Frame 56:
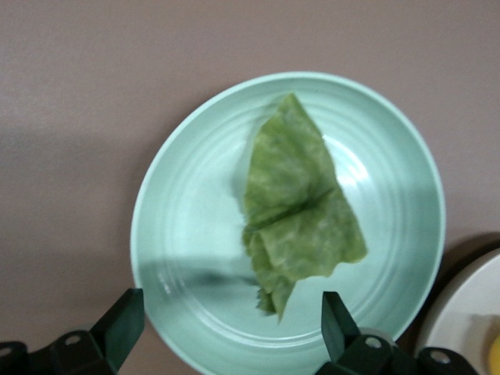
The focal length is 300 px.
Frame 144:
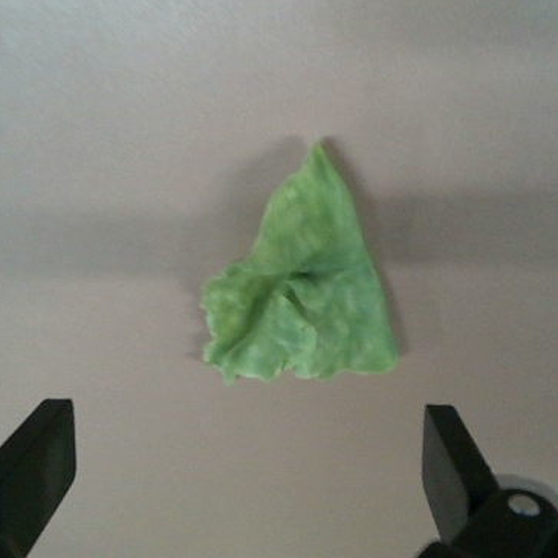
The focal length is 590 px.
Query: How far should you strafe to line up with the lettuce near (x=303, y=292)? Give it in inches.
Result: 0.7 inches to the right
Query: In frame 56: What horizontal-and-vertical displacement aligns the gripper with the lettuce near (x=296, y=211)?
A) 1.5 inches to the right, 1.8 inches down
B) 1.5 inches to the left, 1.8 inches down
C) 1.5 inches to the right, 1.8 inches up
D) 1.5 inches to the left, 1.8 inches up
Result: C
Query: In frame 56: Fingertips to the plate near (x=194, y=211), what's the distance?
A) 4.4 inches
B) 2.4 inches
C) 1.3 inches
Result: B
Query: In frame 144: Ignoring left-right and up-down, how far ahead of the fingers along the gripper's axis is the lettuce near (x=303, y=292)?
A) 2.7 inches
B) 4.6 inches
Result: B
